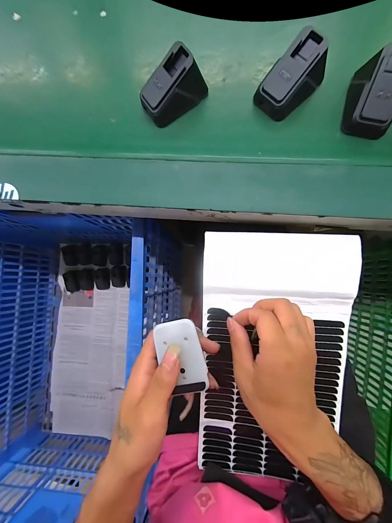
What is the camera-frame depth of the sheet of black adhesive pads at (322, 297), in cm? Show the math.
Opposite edges: (283, 233), (276, 479)
True span across the line of sight: about 29.1 cm
Span in the image = sqrt((283 - 276)^2 + (479 - 233)^2) = 246 px
Focal length: about 230 px
Distance from the camera = focal length * true span / span in the image = 230 * 29.1 / 246 = 27.2 cm
